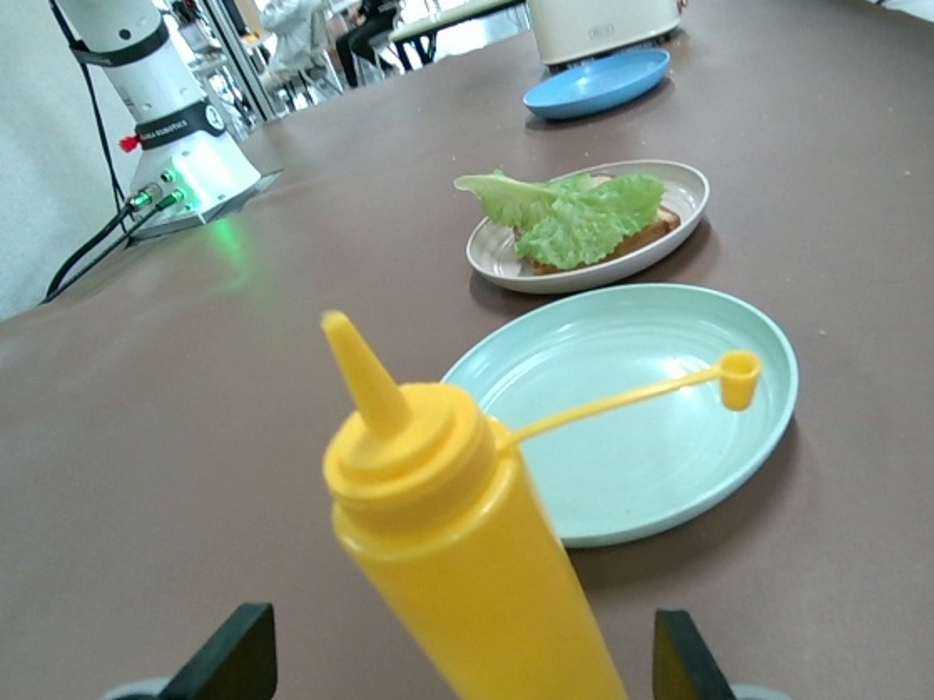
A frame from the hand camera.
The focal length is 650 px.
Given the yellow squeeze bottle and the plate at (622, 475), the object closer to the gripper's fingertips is the yellow squeeze bottle.
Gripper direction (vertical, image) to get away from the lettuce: down.
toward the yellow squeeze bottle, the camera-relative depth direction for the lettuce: closer
